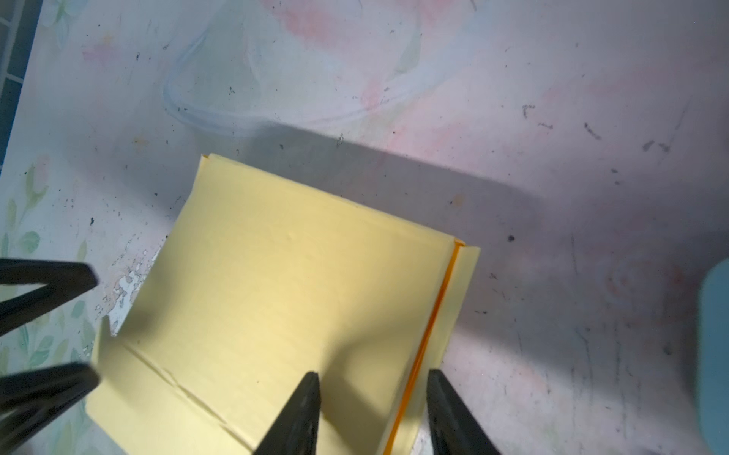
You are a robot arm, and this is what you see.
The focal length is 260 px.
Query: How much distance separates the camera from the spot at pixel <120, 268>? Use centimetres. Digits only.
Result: 24.7
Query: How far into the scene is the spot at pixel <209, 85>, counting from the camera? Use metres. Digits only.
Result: 0.221
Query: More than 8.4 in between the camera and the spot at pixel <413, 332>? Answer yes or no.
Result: no
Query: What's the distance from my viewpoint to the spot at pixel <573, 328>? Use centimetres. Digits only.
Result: 12.3
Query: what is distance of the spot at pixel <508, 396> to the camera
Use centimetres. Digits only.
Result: 13.0
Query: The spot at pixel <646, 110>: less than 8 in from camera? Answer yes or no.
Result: yes
